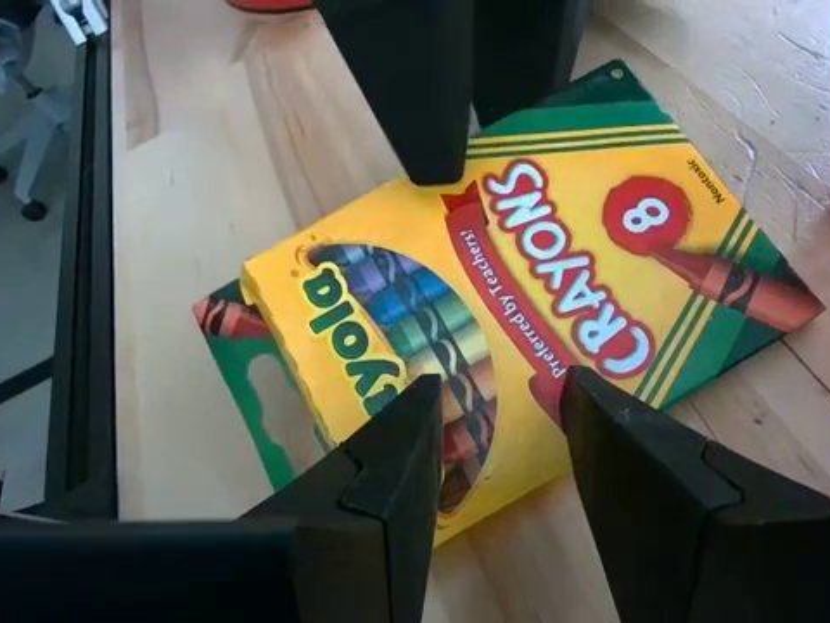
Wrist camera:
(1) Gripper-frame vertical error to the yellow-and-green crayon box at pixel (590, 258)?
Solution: 0.025 metres up
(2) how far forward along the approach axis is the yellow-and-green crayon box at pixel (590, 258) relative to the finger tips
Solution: About 0.014 metres
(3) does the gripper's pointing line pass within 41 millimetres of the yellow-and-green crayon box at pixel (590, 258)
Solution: Yes
